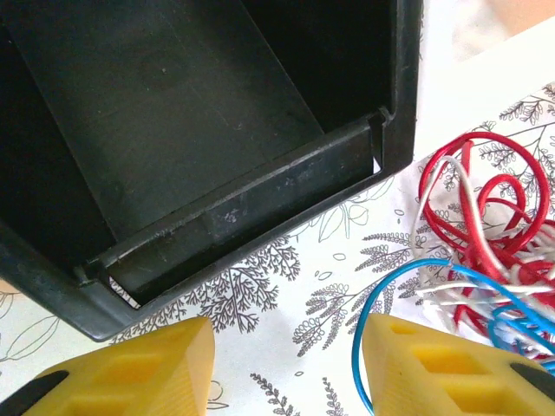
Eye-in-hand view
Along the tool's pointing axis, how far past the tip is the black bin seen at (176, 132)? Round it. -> approximately 0.07 m
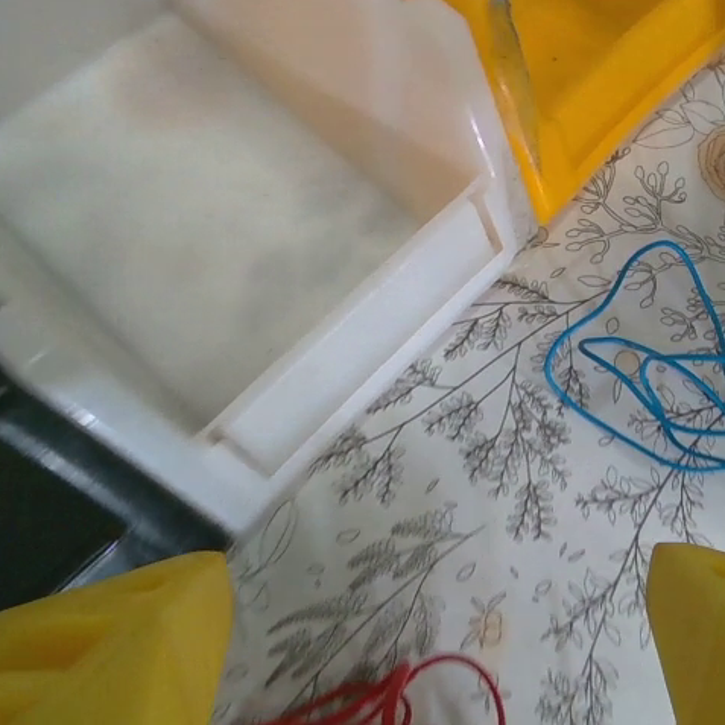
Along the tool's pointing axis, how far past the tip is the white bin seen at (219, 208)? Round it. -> approximately 0.14 m
